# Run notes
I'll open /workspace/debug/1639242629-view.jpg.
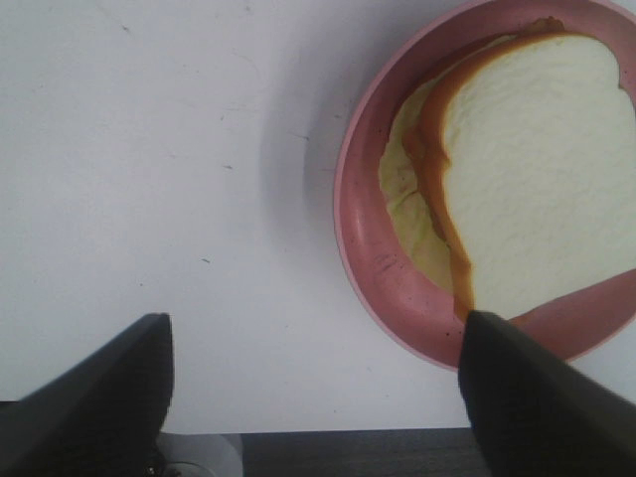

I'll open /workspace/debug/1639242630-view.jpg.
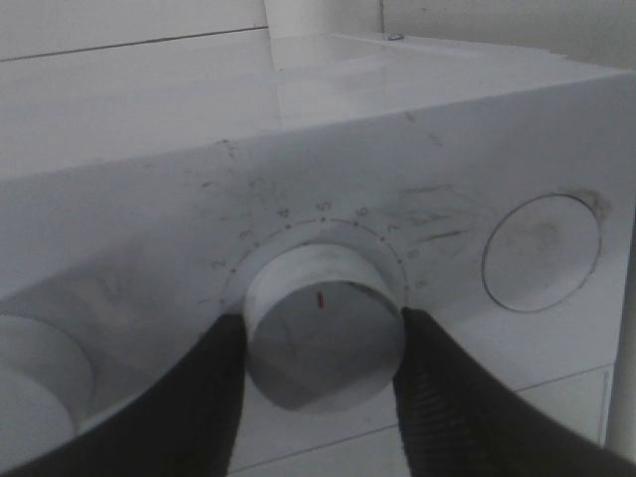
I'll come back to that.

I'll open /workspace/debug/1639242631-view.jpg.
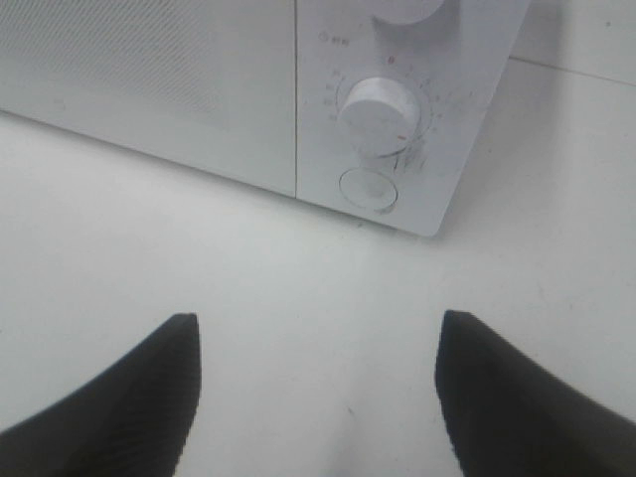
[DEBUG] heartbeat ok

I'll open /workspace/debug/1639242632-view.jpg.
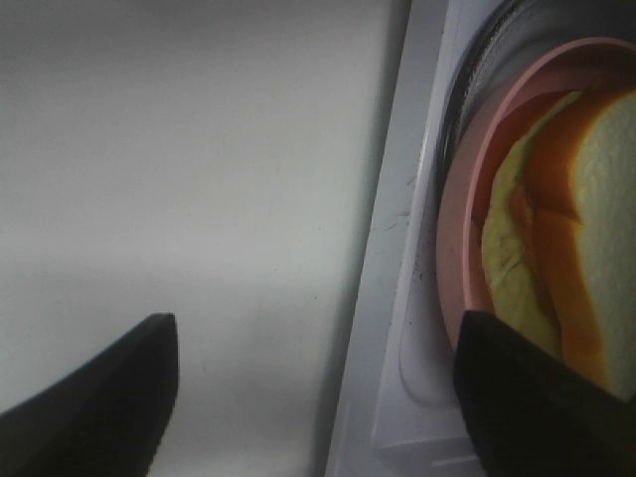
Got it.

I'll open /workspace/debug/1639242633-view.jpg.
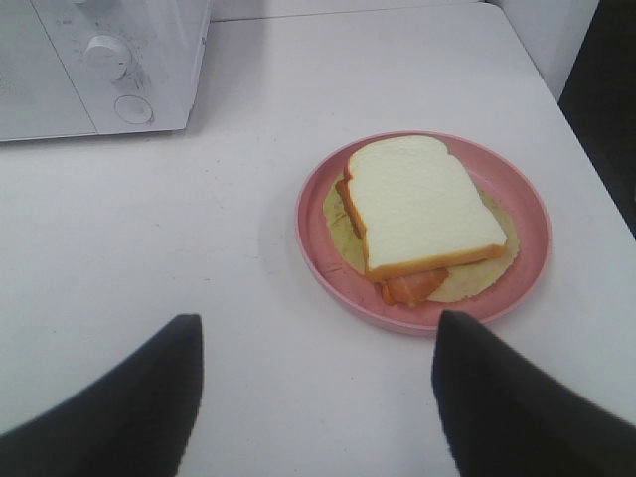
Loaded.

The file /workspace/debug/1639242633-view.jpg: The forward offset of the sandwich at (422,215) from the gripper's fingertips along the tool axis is 25.9 cm.
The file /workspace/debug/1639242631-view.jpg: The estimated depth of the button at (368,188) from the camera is 29.6 cm.
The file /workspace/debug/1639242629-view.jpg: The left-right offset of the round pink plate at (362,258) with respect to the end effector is 2.8 cm right.
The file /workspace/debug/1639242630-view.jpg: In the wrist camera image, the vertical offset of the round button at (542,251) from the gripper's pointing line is 1.6 cm up.
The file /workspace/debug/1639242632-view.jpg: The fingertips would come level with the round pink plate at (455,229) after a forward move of 8.9 cm.
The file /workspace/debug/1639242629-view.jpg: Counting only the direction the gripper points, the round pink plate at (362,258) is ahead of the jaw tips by 15.3 cm.
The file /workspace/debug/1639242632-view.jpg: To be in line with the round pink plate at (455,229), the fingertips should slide 5.9 cm right.
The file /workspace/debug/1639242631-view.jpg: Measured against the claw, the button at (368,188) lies right.
